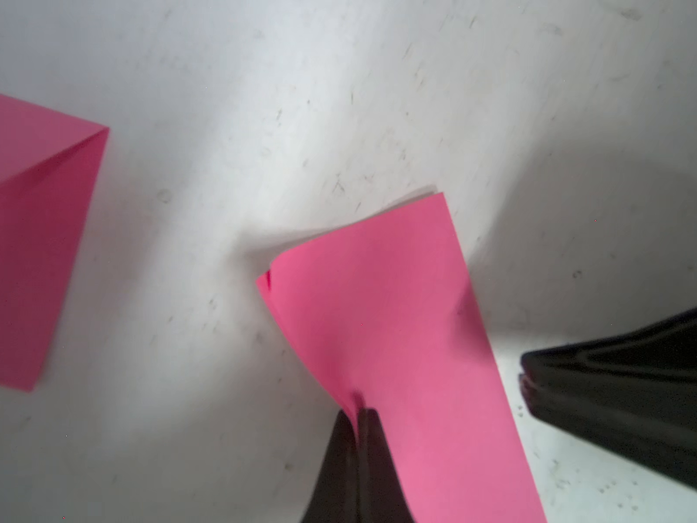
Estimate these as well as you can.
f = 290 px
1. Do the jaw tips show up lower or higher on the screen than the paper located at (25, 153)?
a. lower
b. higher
a
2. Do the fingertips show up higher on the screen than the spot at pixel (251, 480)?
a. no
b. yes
b
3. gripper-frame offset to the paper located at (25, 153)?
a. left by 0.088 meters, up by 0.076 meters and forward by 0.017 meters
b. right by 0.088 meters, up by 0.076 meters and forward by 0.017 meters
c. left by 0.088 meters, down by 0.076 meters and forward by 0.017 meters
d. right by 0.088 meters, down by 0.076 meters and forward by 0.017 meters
a
